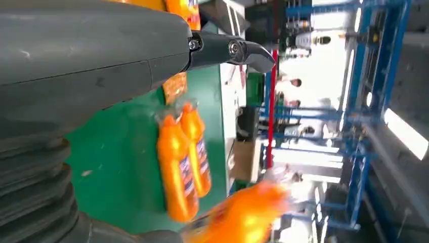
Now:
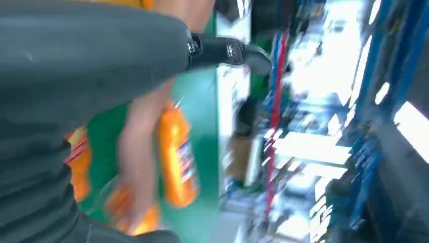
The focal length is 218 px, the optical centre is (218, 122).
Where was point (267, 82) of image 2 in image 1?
[262, 91]
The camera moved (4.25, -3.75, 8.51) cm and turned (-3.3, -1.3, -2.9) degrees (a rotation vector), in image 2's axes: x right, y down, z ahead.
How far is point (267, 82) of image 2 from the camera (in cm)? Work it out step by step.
In image 1: (262, 91)
Lens distortion: small
Without the rotation = (262, 91) rotated by (3.3, 1.3, 2.9) degrees = (269, 80)
Shift in x = 269 - 267 = 2 px, too small to triangulate
Estimated depth: about 229.5 cm
